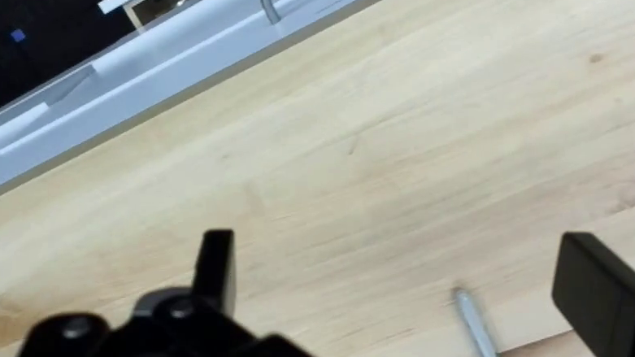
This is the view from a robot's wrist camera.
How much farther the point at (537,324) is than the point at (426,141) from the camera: 2.6 inches.
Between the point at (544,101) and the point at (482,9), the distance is 2.7 inches.
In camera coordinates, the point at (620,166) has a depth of 15.2 inches.
